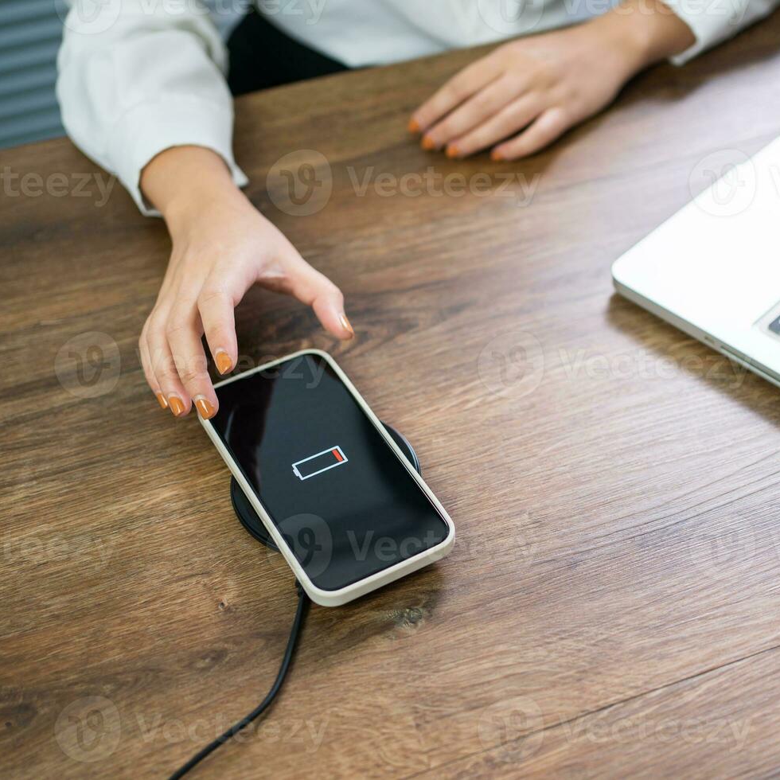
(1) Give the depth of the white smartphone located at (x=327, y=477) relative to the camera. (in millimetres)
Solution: 610
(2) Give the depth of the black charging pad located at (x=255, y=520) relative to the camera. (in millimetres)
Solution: 610
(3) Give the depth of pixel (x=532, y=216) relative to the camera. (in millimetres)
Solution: 758
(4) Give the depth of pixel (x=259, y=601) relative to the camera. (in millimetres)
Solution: 588
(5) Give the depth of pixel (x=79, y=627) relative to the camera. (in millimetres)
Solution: 584
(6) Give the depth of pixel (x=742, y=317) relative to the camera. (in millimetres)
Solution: 667
